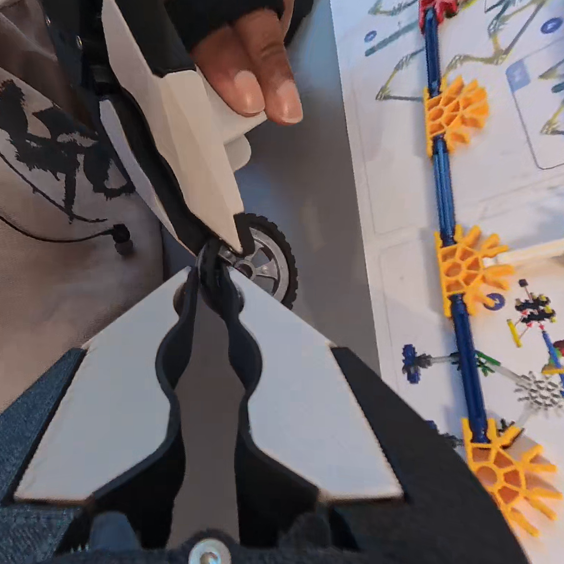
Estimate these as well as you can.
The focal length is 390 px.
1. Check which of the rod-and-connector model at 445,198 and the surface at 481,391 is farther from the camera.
rod-and-connector model at 445,198
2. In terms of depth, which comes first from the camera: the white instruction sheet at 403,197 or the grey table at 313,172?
white instruction sheet
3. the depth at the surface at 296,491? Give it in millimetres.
65
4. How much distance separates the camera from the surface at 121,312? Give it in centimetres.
22.6
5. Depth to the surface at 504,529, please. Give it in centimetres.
6.4
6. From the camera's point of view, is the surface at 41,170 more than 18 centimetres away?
yes
